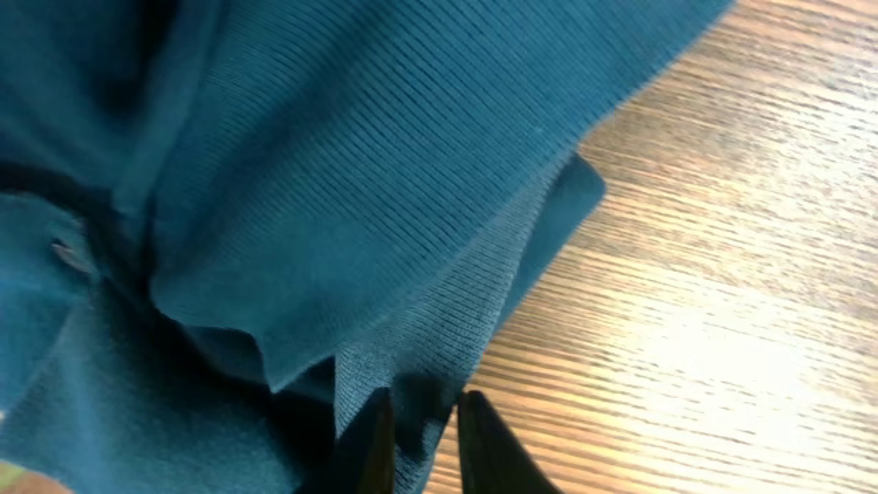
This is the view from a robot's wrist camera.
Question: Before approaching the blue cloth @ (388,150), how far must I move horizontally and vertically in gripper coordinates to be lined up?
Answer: Left by 0.8 centimeters, up by 5.3 centimeters.

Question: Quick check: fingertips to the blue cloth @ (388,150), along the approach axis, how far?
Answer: 0.9 centimeters.

